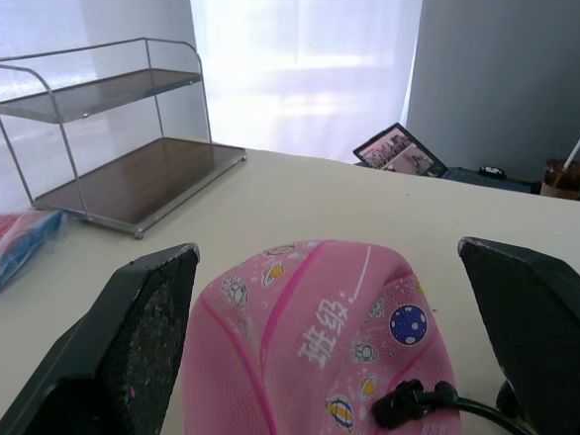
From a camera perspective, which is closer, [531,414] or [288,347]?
[531,414]

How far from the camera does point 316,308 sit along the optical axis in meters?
0.180

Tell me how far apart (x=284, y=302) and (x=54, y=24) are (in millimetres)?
697

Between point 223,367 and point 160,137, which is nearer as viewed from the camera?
point 223,367

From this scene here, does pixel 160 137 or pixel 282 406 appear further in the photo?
pixel 160 137

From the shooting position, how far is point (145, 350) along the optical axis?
0.226 ft

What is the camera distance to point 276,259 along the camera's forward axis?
201 millimetres

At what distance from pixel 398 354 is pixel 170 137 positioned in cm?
69.0

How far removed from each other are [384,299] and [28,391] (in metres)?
0.216

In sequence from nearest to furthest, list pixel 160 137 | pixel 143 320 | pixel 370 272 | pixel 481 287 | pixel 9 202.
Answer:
pixel 143 320 < pixel 481 287 < pixel 370 272 < pixel 9 202 < pixel 160 137

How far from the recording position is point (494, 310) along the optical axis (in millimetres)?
87

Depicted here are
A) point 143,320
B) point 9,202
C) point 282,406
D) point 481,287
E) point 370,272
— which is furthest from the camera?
point 9,202

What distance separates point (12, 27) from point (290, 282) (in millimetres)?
654

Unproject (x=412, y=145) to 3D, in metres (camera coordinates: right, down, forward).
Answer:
(0.392, -0.231, 1.230)

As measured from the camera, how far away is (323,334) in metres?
0.174

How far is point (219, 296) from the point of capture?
18.9cm

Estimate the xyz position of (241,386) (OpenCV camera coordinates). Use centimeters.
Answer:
(-2.1, 7.1, 16.4)

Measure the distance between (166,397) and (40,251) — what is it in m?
0.473

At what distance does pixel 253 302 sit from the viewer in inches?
6.95

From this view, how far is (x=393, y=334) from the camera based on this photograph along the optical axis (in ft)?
0.809

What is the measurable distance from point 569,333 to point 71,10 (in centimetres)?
81.4

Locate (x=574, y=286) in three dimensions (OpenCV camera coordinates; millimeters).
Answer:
(51, 12, 68)

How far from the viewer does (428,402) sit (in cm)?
21.7
